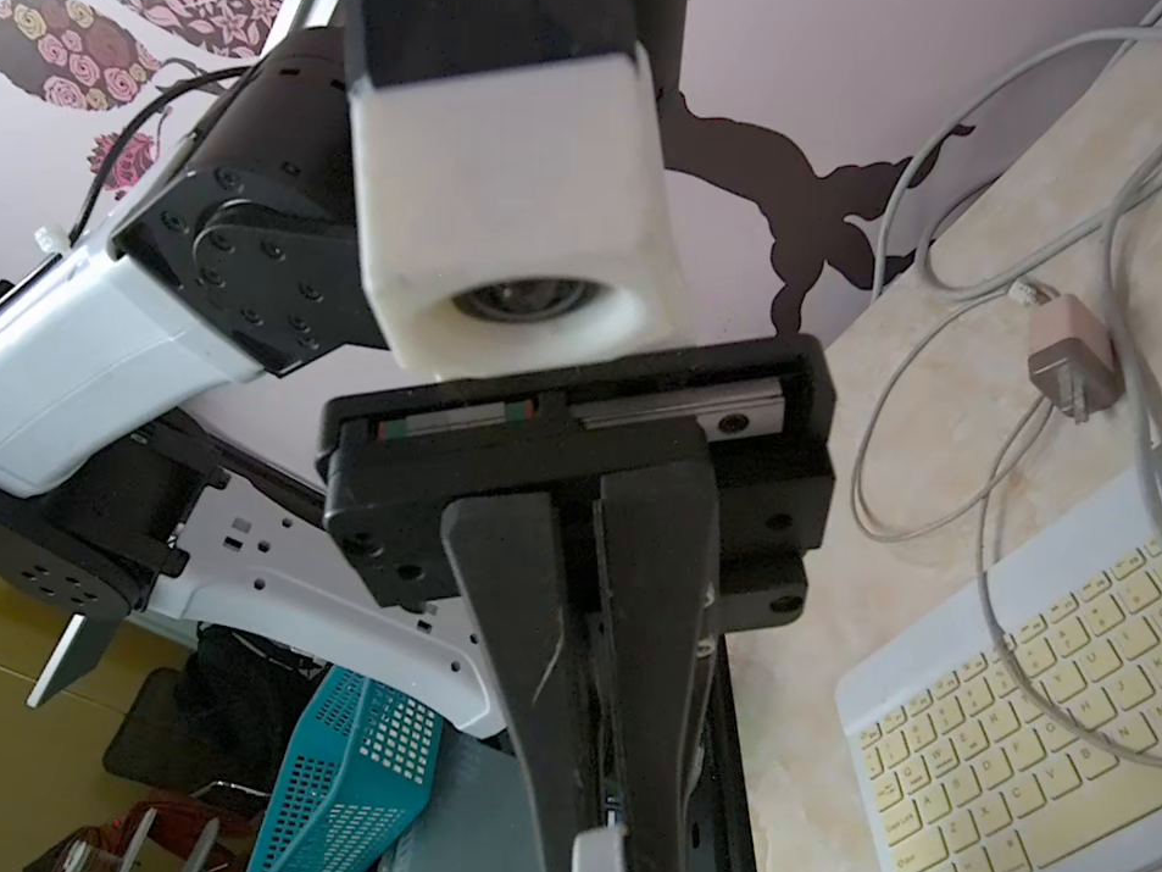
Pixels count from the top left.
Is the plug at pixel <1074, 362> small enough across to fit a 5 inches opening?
Yes.
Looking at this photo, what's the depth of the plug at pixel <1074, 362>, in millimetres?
403 millimetres.
